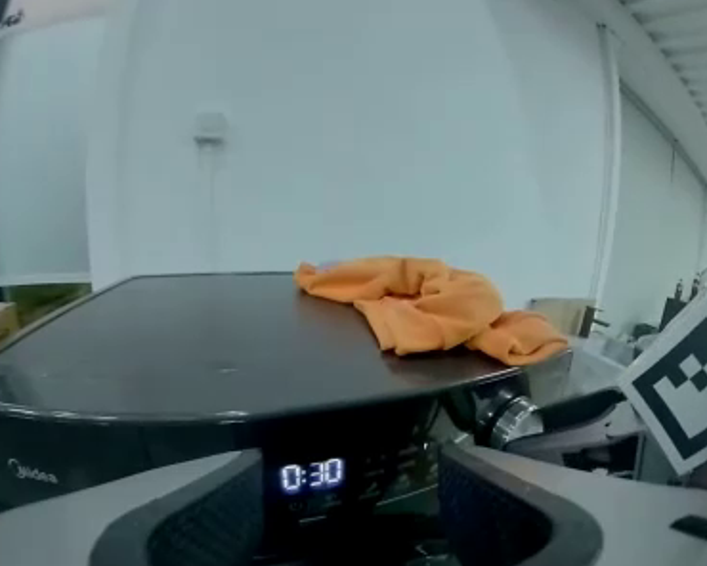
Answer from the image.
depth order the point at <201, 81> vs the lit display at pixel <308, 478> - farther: The point at <201, 81>.
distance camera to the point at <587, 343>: 132 cm.
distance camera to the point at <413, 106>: 94 cm.
